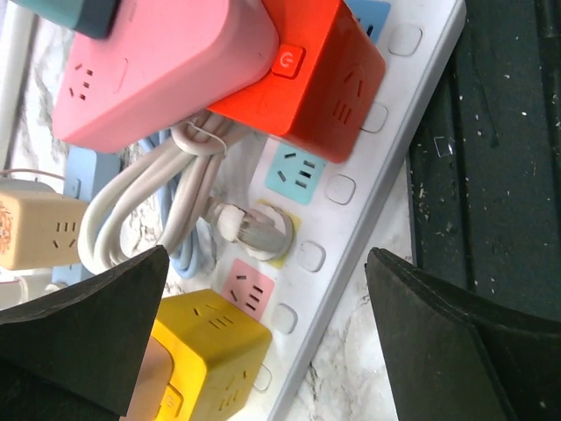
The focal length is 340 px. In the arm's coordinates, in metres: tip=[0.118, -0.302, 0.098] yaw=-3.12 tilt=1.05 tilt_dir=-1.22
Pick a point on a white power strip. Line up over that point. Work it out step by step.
White power strip: at (337, 202)
Spot straight below the gripper: (318, 255)
Error right in the picture ≈ 0.013 m
Error up in the picture ≈ 0.030 m
Picture right, in the arm's axes = (cos(yaw), sin(yaw)) = (cos(-3.12), sin(-3.12)) = (-1.000, -0.022)
Picture up, in the arm's axes = (-sin(yaw), cos(yaw)) = (0.022, -1.000)
Move = error right × picture right + error up × picture up = 0.013 × (-1.000, -0.022) + 0.030 × (0.022, -1.000) = (-0.012, -0.030) m
Goal = tip + move = (0.118, -0.302) + (-0.012, -0.030) = (0.106, -0.332) m
Distance to move = √((-0.012)² + (-0.030)²) = 0.032 m
Lined up before the move (within 0.02 m)? 0.032 ≥ 0.02, so no
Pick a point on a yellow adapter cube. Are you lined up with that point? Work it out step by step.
Yellow adapter cube: at (216, 346)
Spot straight below the gripper: (318, 255)
Error right in the picture ≈ -0.039 m
Error up in the picture ≈ -0.046 m
Picture right, in the arm's axes = (cos(yaw), sin(yaw)) = (cos(-3.12), sin(-3.12)) = (-1.000, -0.022)
Picture up, in the arm's axes = (-sin(yaw), cos(yaw)) = (0.022, -1.000)
Move = error right × picture right + error up × picture up = -0.039 × (-1.000, -0.022) + (-0.046) × (0.022, -1.000) = (0.038, 0.047) m
Goal = tip + move = (0.118, -0.302) + (0.038, 0.047) = (0.156, -0.255) m
Distance to move = √(0.038² + 0.047²) = 0.060 m
Lined up (within 0.02 m)? 0.060 ≥ 0.02, so no
